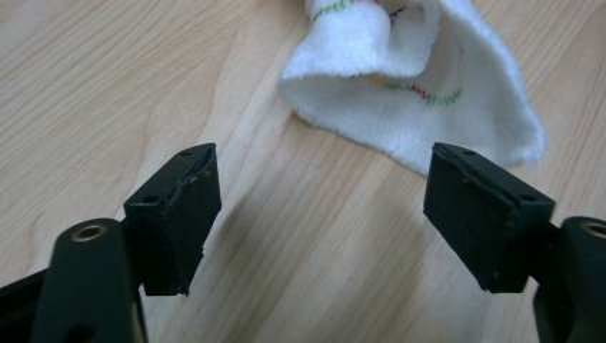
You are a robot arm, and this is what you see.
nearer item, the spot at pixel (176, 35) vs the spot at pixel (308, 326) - The spot at pixel (308, 326).
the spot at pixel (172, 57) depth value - 13.8 centimetres.
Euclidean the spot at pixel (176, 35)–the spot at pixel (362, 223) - 11.9 centimetres.
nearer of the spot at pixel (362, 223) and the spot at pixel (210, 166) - The spot at pixel (210, 166).
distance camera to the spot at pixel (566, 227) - 6.5 centimetres.
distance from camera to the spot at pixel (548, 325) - 6.4 centimetres.
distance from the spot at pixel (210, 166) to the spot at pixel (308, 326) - 5.7 centimetres.
